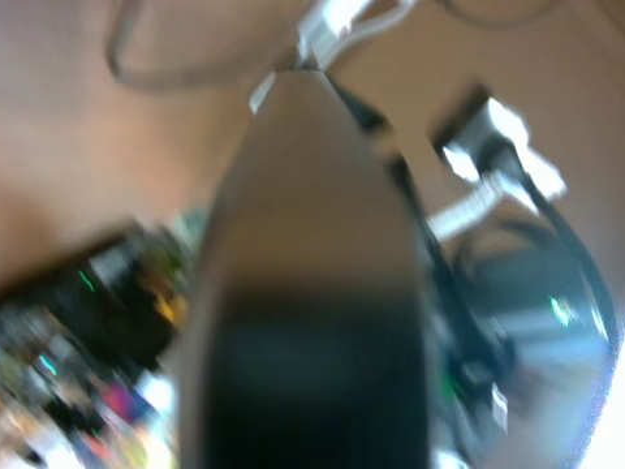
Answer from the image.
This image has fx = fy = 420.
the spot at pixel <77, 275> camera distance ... 0.451 m.
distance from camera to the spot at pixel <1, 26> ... 0.177 m.
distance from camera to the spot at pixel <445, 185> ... 0.870 m.
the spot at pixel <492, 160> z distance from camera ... 0.221 m.
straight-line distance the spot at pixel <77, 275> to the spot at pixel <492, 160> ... 0.427 m.
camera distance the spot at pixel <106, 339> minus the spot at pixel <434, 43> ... -0.358 m.
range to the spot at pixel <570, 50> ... 0.764 m.
